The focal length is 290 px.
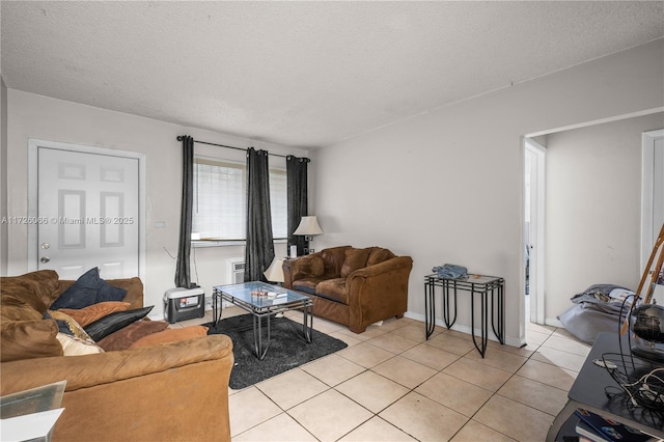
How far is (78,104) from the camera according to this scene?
3.45 metres

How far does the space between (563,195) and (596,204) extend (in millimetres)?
319

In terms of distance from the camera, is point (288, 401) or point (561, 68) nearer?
point (288, 401)

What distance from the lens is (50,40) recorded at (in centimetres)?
226

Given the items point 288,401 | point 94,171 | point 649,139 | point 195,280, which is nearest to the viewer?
point 288,401

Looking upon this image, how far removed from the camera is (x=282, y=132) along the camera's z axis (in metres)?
4.52

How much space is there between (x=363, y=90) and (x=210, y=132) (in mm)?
2560

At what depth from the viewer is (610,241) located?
10.6ft

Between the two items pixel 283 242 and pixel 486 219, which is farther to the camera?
pixel 283 242

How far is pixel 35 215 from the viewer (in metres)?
3.21

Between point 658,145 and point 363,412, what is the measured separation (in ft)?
12.4

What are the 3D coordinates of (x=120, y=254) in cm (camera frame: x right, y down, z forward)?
(-269, 43, 375)

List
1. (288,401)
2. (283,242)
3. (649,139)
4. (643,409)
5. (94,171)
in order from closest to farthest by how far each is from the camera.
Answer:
(643,409) < (288,401) < (649,139) < (94,171) < (283,242)

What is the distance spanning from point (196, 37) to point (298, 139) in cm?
275

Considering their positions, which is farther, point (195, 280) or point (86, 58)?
point (195, 280)

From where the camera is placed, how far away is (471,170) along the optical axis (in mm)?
3352

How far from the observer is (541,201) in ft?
12.0

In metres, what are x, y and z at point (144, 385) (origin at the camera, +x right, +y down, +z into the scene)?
(-0.75, 0.66, 1.18)

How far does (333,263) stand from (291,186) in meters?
1.70

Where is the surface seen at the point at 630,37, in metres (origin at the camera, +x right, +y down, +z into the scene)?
(2.30, -1.41, 2.27)

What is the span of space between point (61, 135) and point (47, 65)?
1000mm

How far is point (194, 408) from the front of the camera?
51.4 inches

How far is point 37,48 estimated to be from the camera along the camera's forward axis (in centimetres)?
235
